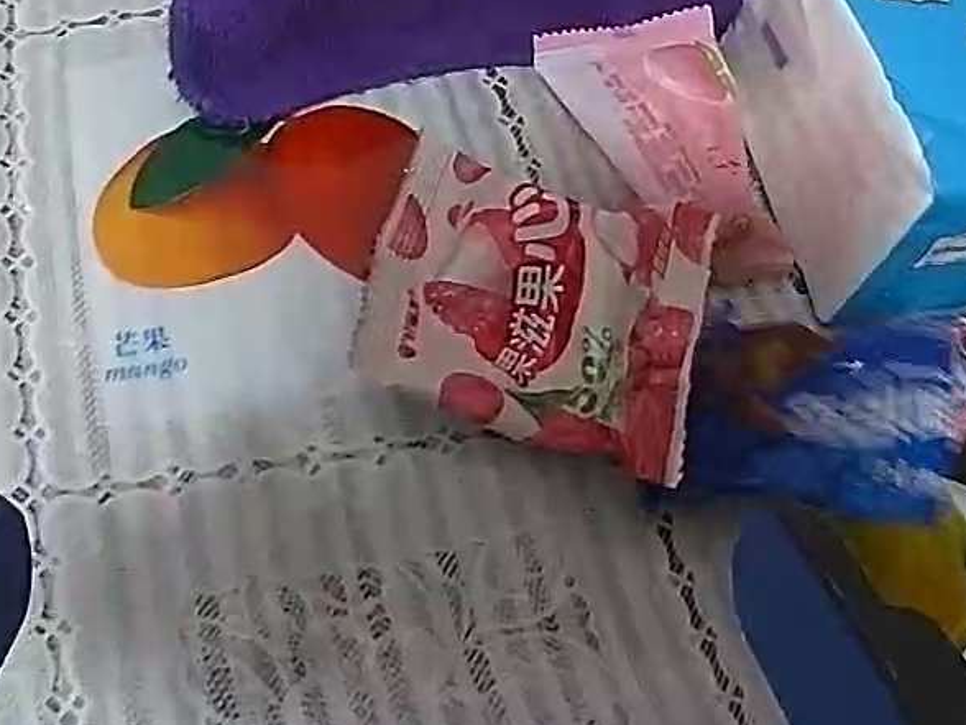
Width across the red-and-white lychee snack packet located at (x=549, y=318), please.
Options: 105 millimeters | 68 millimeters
68 millimeters
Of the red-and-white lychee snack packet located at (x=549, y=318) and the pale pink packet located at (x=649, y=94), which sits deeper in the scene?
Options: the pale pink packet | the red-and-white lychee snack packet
the pale pink packet
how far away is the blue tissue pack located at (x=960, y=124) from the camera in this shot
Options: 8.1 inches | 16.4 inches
8.1 inches
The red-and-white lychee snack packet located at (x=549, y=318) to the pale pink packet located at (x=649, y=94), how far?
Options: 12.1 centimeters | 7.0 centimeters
7.0 centimeters
